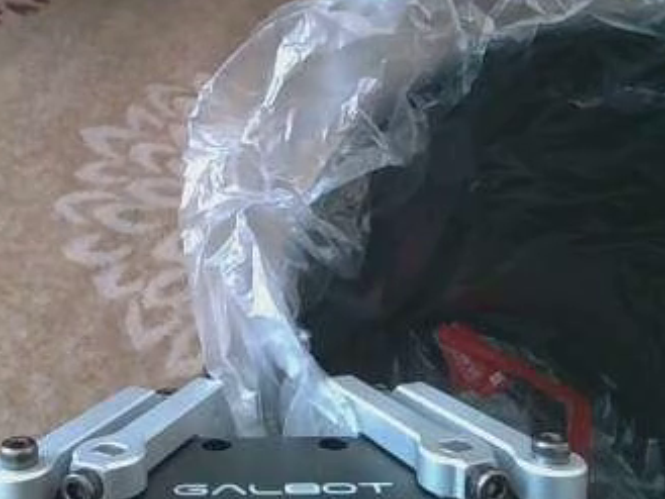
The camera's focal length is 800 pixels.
The camera is separated from the spot at pixel <59, 300> by sixty centimetres.
The camera sees the spot at pixel <41, 13> at a depth of eighty-three centimetres.
From the camera's viewpoint, the closer of the spot at pixel <1, 73> and the spot at pixel <195, 1> is the spot at pixel <1, 73>.
distance from the spot at pixel <195, 1> to the spot at pixel <13, 51> is roughly twenty-four centimetres
The distance between the lens and the spot at pixel <13, 51> is seventy-seven centimetres.
The distance from the camera to the spot at pixel <87, 91> is seventy-seven centimetres.
The distance separating the spot at pixel <87, 91> and the spot at pixel <1, 73> is roughly nine centimetres.
